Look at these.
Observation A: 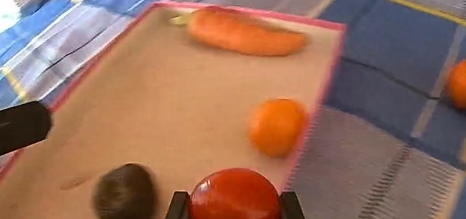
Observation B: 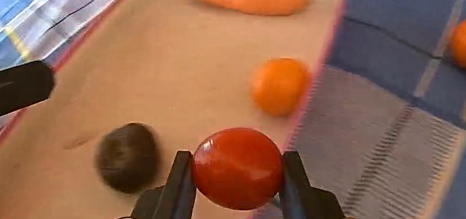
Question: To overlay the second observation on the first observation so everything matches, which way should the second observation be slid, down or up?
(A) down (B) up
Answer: A

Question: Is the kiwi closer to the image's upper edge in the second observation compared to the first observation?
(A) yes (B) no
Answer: A

